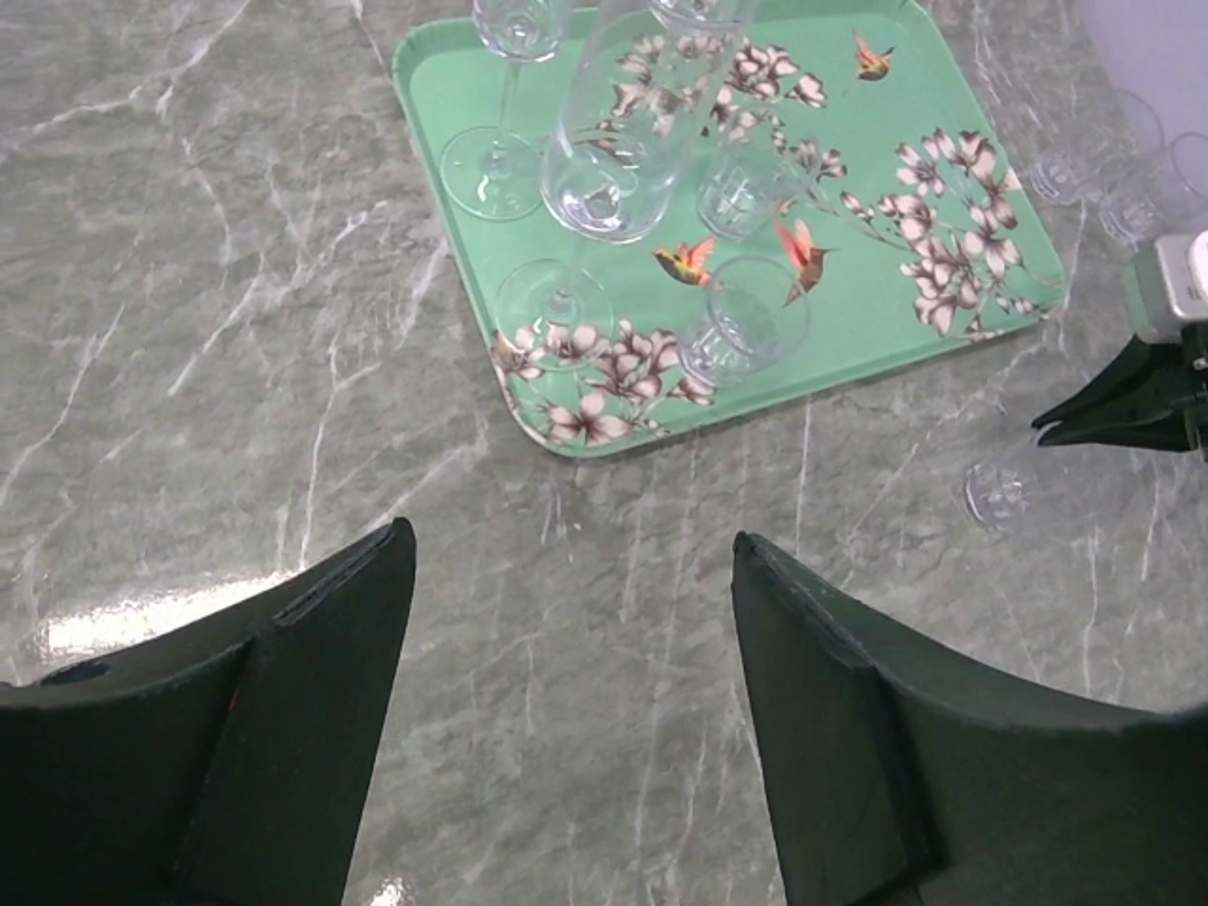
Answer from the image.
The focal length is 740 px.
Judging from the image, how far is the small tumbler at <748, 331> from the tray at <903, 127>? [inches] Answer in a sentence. Taking depth into account, the small tumbler at <748, 331> and the tray at <903, 127> are 9.6 inches apart.
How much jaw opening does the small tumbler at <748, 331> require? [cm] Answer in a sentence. A gripper closing on the small tumbler at <748, 331> needs an opening of about 6.9 centimeters.
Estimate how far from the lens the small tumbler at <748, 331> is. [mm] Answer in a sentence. Looking through the camera, the small tumbler at <748, 331> is about 487 millimeters away.
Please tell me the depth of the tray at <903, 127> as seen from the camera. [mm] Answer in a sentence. Along the camera's viewing axis, the tray at <903, 127> is 578 millimeters out.
